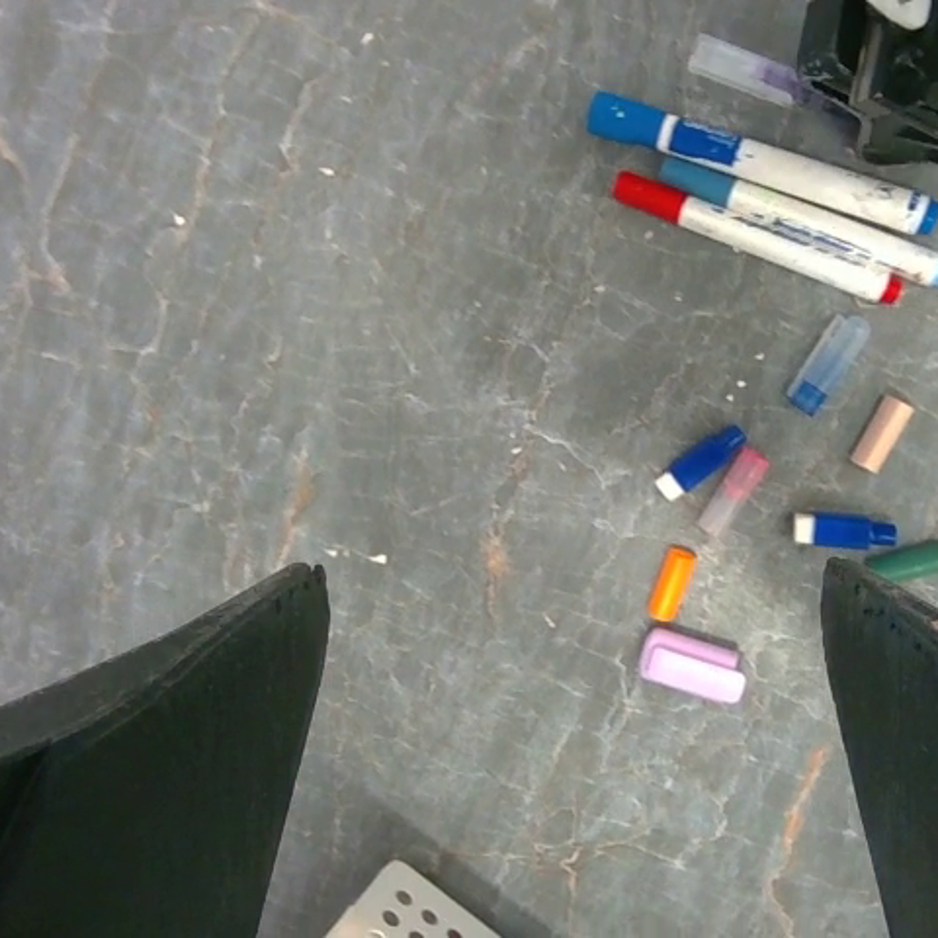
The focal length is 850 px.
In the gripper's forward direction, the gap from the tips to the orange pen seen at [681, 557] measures 121 mm.
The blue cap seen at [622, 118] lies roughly 247 mm from the fingertips.
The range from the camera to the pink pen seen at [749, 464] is 351 mm.
